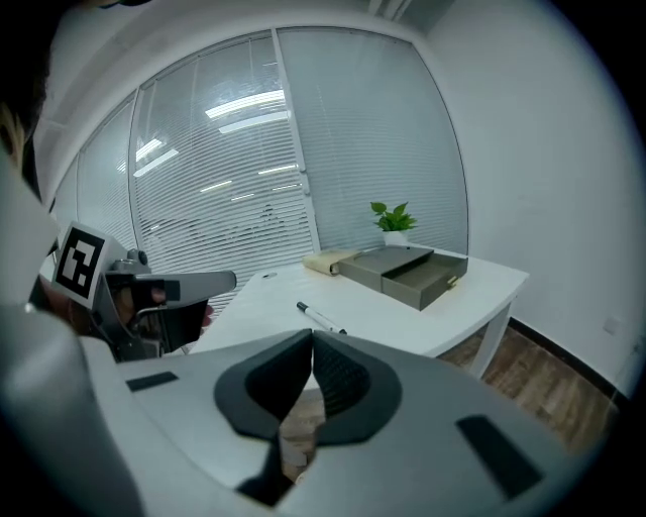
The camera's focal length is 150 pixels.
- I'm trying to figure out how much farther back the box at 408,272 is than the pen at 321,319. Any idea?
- approximately 12.7 cm
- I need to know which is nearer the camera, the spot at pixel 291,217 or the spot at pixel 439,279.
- the spot at pixel 439,279
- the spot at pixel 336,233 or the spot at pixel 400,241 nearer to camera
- the spot at pixel 400,241
